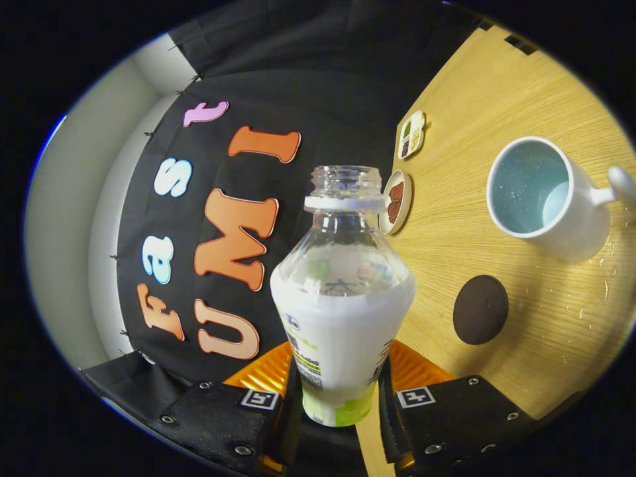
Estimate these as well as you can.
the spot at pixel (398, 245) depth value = 22 inches
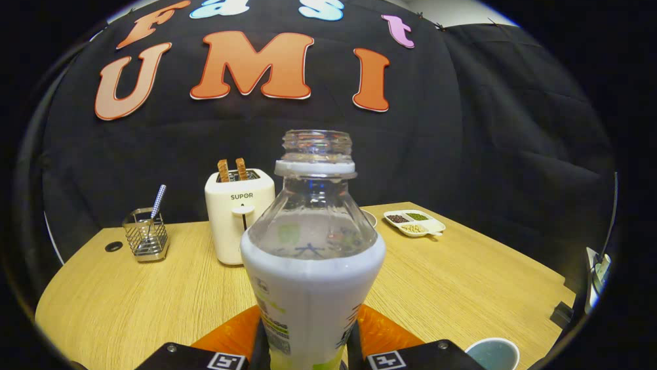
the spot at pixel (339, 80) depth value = 26 inches
